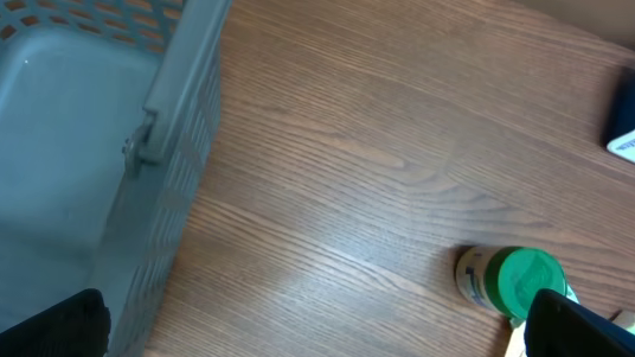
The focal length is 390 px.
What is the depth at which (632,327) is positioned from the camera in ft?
1.41

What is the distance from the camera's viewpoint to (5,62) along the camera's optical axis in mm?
387

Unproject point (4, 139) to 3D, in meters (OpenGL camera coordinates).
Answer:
(-0.330, 0.041, -0.385)

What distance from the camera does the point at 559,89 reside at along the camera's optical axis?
1.596ft

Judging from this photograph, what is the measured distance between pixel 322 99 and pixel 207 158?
14.8 centimetres

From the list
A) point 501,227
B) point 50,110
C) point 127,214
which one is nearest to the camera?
point 127,214

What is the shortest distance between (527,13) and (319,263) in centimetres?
41.1

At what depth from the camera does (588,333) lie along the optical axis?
0.07 meters

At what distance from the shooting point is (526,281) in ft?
0.97

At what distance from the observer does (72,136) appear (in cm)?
39.6

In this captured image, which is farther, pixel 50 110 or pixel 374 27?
pixel 374 27

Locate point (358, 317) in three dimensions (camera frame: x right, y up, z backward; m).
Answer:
(0.043, -0.148, -0.414)

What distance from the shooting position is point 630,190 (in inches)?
18.70

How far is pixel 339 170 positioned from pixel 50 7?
33.9 cm

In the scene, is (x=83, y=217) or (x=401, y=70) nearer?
(x=83, y=217)

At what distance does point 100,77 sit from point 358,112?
291 millimetres

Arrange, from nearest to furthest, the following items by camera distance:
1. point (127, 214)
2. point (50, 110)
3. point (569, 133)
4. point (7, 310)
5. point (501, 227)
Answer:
point (127, 214)
point (7, 310)
point (50, 110)
point (501, 227)
point (569, 133)

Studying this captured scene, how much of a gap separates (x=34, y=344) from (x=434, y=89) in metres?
0.46

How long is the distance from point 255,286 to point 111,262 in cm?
27.3

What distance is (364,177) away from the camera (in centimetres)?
43.9

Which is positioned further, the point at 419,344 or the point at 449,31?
the point at 449,31

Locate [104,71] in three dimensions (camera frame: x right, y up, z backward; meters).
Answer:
(-0.235, 0.118, -0.410)

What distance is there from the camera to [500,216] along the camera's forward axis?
1.478ft
